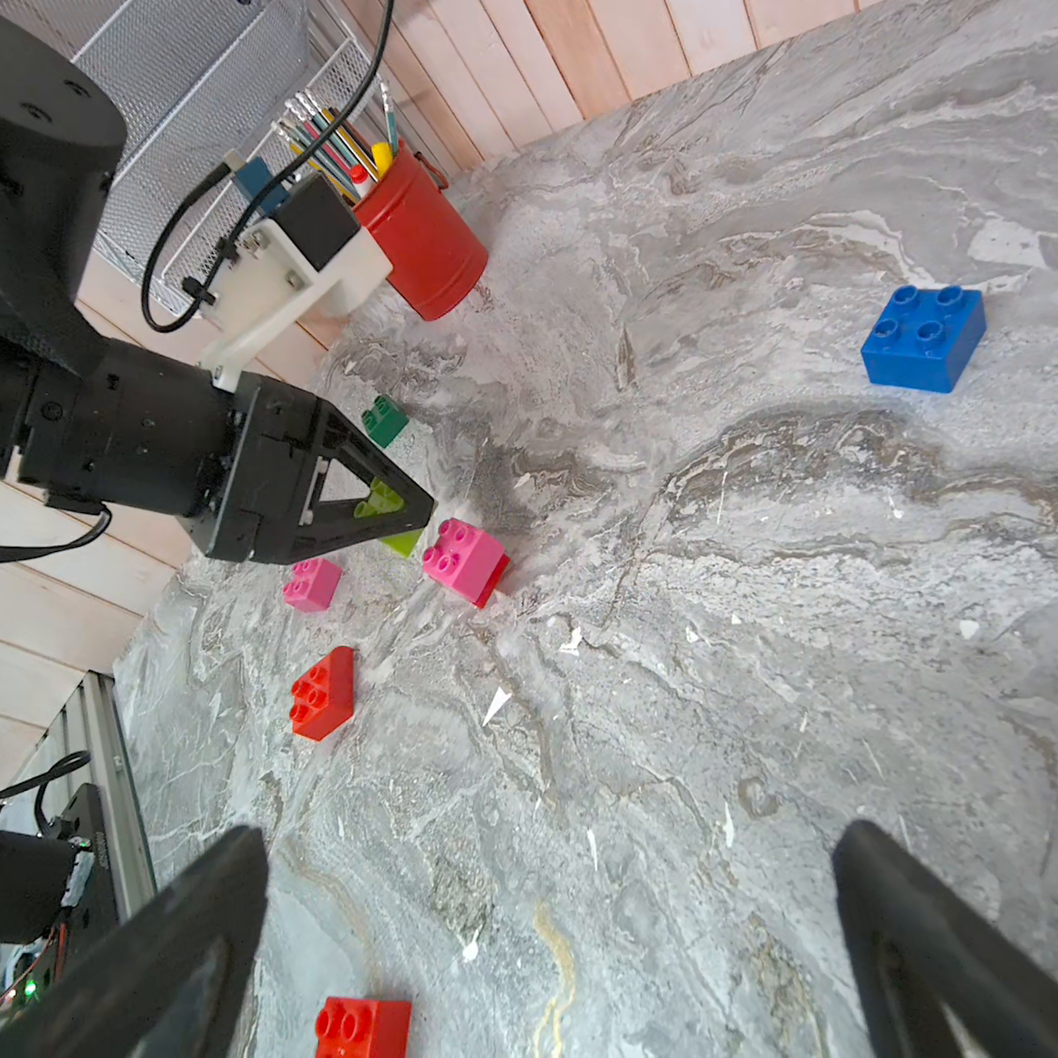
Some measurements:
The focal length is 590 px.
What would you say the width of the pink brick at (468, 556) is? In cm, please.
approximately 4.0 centimeters
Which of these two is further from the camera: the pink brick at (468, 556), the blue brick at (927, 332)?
the pink brick
